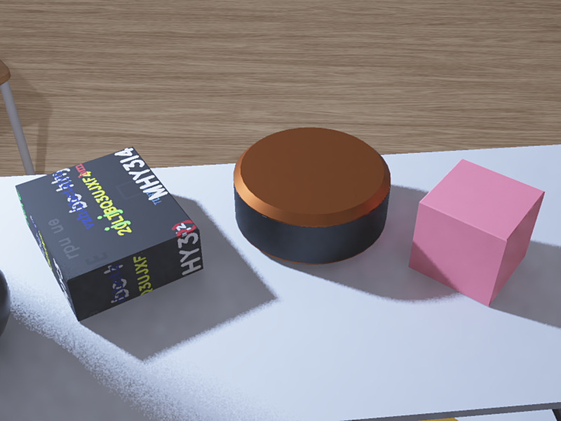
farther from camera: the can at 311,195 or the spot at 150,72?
spot at 150,72
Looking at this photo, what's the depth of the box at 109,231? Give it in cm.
34.3
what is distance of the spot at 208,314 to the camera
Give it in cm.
34.0
